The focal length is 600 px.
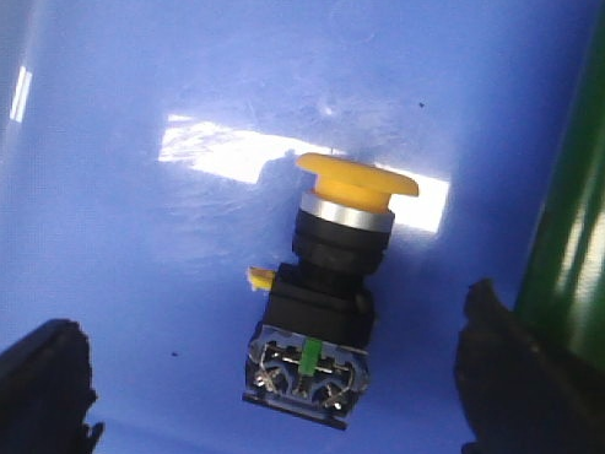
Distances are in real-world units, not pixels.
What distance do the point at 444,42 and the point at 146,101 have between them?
10.1 cm

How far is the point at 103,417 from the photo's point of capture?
0.698 feet

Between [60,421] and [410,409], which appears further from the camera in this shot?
[410,409]

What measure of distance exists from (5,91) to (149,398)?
0.380 feet

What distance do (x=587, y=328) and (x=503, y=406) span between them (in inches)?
1.68

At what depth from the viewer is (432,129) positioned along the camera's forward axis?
0.199 meters

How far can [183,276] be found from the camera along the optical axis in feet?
0.677

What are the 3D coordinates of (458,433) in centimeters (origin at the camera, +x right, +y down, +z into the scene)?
(5.2, 6.9, 20.8)

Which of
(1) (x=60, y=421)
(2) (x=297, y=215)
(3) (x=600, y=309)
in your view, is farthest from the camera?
(2) (x=297, y=215)

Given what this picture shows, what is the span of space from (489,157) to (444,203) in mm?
20

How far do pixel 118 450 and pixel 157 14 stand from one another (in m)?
0.153

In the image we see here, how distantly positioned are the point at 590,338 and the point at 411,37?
0.109 m

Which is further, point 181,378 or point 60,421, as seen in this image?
point 181,378

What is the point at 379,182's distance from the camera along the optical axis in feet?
0.556

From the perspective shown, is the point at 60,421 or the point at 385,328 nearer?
the point at 60,421

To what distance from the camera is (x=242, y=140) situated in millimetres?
202

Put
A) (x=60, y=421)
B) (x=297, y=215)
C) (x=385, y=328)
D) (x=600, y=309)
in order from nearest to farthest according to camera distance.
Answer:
(x=60, y=421) → (x=600, y=309) → (x=297, y=215) → (x=385, y=328)

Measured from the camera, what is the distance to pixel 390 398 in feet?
0.681

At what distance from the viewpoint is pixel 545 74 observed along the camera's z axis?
0.638 feet

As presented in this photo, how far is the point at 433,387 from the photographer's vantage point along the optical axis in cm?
20.6

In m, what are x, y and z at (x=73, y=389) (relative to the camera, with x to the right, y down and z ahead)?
(-0.040, 0.029, 0.105)

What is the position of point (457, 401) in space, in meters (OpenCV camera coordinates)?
(0.052, 0.058, 0.207)

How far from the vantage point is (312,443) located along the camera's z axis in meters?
0.211
